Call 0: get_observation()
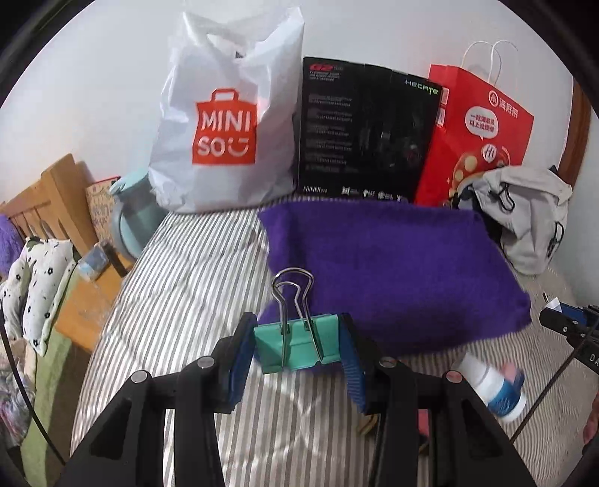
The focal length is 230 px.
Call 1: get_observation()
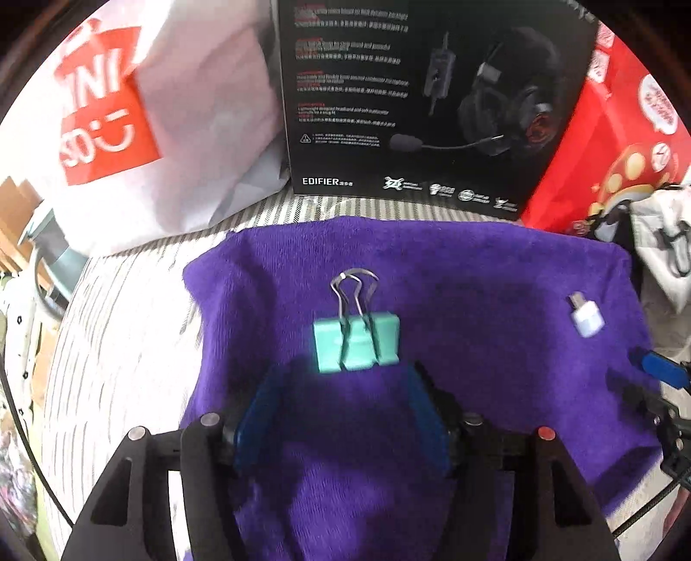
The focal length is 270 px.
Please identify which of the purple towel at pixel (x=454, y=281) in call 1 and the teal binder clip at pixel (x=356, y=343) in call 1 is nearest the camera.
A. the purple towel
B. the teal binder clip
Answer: B. the teal binder clip
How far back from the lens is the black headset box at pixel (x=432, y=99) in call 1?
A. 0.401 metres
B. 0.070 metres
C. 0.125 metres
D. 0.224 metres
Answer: C. 0.125 metres
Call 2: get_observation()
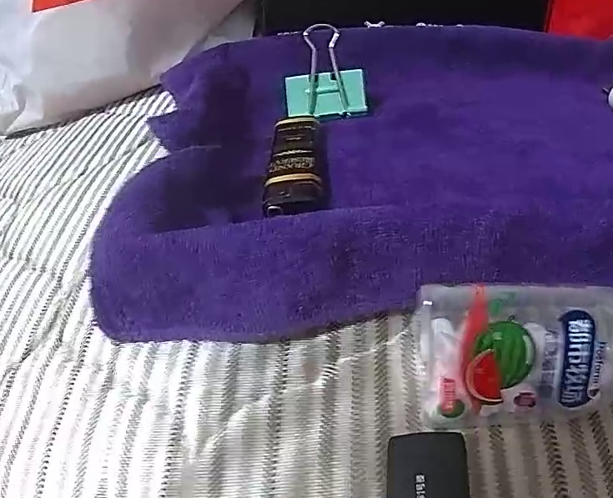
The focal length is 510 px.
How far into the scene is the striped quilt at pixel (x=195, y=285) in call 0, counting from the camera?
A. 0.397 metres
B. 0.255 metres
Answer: B. 0.255 metres
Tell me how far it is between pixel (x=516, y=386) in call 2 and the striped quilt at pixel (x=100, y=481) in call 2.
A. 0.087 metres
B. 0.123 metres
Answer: B. 0.123 metres
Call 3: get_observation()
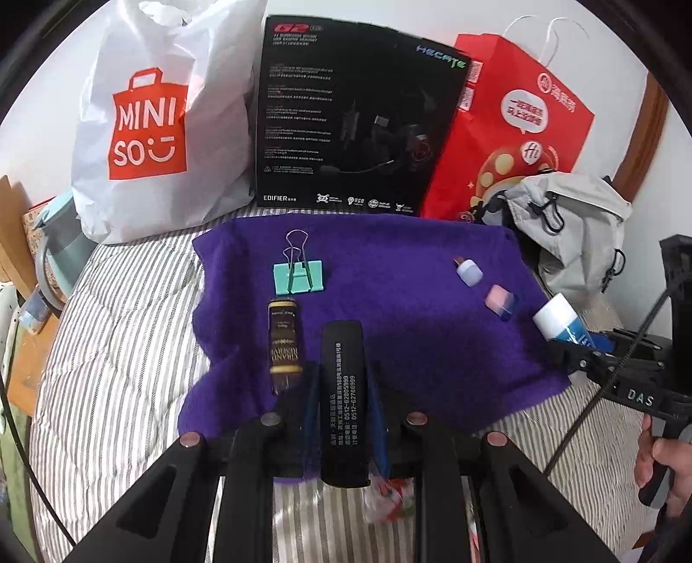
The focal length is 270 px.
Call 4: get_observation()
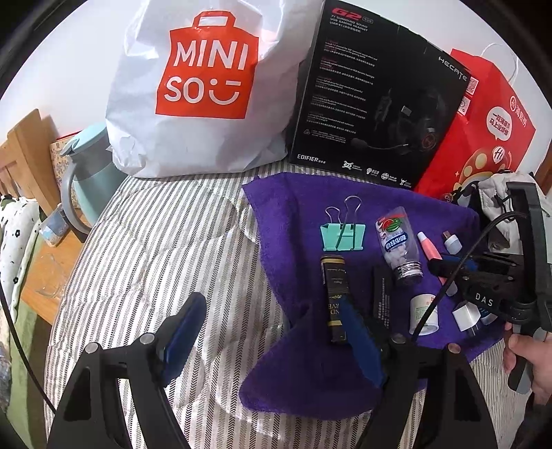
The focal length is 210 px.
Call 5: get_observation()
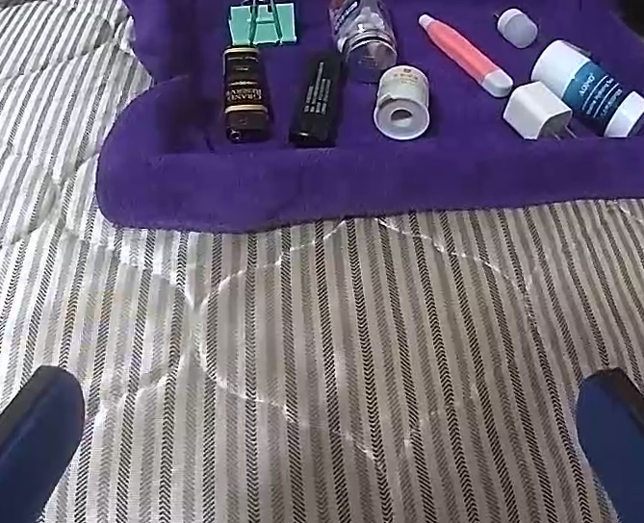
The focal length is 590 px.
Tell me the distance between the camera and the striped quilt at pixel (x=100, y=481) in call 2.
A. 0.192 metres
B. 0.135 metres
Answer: B. 0.135 metres
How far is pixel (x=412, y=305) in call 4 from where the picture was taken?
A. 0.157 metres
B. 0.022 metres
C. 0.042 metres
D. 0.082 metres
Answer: A. 0.157 metres
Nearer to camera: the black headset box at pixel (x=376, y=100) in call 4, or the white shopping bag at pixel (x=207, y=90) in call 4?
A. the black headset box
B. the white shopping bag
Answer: B. the white shopping bag
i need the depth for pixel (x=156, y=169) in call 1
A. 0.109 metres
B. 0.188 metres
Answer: A. 0.109 metres
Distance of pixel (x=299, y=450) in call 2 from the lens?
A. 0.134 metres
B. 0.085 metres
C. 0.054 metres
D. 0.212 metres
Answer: A. 0.134 metres
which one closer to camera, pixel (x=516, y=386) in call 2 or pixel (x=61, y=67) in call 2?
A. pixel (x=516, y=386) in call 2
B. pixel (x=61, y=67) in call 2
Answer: A. pixel (x=516, y=386) in call 2
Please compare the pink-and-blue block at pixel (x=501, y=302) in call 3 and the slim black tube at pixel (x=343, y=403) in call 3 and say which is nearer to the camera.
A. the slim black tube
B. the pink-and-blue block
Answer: A. the slim black tube
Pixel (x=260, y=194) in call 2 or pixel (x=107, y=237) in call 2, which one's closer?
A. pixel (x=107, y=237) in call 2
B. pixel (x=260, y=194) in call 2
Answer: A. pixel (x=107, y=237) in call 2
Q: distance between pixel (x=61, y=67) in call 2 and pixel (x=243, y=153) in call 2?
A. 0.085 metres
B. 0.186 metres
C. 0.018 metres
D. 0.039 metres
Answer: B. 0.186 metres
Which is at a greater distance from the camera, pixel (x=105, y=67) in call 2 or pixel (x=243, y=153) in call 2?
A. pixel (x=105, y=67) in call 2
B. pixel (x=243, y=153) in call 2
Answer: A. pixel (x=105, y=67) in call 2
